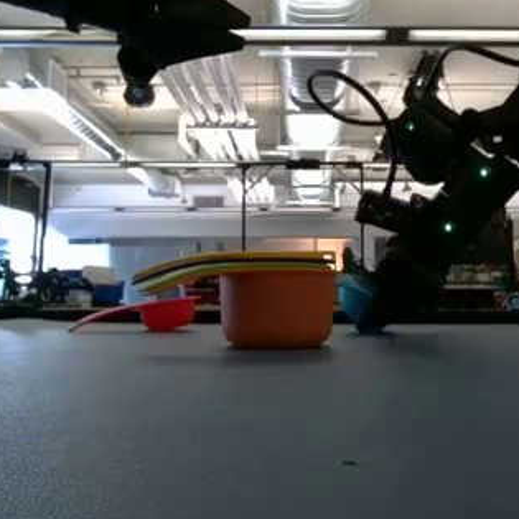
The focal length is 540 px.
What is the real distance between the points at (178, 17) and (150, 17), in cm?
5.3
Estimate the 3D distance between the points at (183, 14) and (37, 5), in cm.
11.8
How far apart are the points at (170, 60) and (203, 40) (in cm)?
3.4
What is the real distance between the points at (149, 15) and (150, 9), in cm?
1.0
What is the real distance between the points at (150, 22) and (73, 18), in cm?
6.3
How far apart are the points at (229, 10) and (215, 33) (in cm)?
3.9
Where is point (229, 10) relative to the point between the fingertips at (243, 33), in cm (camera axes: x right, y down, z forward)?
-0.8, -1.0, -2.4
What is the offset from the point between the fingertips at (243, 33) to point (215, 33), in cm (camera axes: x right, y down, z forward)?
-2.6, -0.4, 1.0
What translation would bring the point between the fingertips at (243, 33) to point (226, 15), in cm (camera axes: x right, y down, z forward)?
-1.1, -0.5, -2.6
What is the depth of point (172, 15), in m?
0.418
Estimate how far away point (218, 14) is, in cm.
44.0
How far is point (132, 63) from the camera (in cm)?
49.5
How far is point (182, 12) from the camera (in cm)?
42.2
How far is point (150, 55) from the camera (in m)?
0.486
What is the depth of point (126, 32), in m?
0.444
